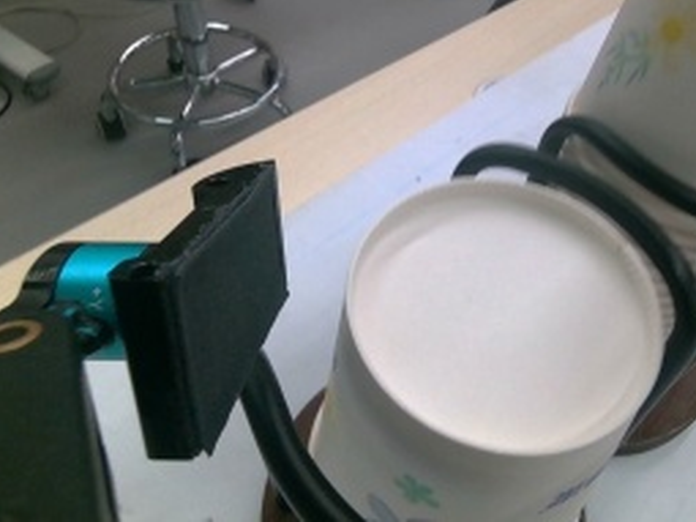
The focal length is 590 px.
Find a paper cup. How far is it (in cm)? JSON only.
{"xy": [500, 345], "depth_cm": 9.2}
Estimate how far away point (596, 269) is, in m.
0.105
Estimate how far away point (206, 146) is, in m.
1.140
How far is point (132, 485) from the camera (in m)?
0.200
